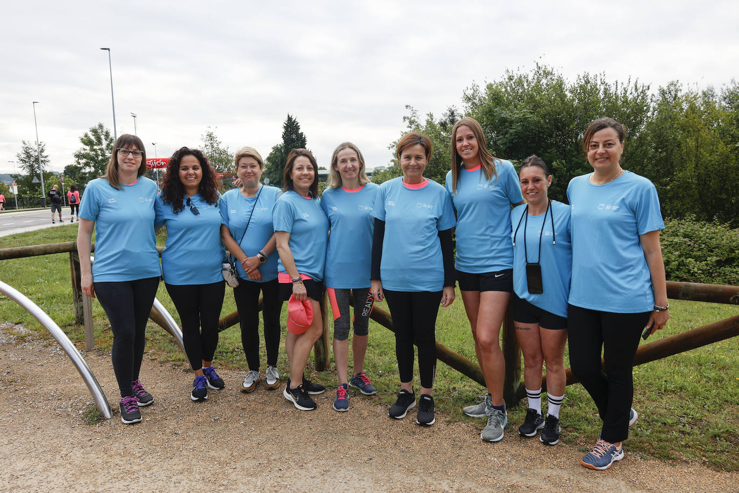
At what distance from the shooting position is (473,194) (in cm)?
320

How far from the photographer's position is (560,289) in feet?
9.70

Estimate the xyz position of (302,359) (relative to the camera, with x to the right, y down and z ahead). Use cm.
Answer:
(-55, 92, 378)

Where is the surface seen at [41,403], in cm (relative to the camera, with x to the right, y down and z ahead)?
(-281, 134, 397)

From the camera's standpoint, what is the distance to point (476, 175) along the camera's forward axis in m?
3.27

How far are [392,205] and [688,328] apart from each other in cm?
587

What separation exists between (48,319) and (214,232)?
1.65 meters

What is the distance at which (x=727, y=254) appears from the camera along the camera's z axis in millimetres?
13133

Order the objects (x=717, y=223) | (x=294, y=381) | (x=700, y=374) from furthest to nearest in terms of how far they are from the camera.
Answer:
(x=717, y=223) → (x=700, y=374) → (x=294, y=381)

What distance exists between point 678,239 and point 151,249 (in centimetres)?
1487

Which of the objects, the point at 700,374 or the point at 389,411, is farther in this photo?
the point at 700,374

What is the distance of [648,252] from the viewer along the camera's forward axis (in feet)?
8.68

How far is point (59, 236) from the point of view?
1495cm

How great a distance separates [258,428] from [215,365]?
5.16ft

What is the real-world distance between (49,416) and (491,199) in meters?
3.83

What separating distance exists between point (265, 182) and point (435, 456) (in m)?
2.68

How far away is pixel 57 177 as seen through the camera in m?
49.2

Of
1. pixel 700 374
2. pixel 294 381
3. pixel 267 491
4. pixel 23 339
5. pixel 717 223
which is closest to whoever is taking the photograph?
pixel 267 491

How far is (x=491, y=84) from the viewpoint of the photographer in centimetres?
2528

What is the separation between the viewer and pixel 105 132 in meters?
36.3

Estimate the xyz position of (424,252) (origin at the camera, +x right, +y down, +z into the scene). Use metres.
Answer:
(0.39, 0.04, 3.31)

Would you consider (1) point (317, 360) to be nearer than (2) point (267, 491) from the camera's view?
No

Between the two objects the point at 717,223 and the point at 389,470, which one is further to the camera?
the point at 717,223
